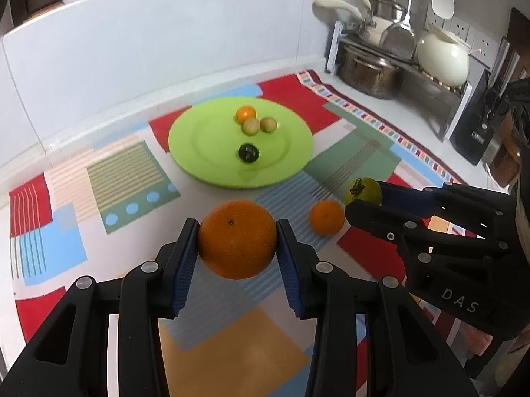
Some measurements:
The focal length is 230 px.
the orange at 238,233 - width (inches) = 1.5
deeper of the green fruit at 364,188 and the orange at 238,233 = green fruit
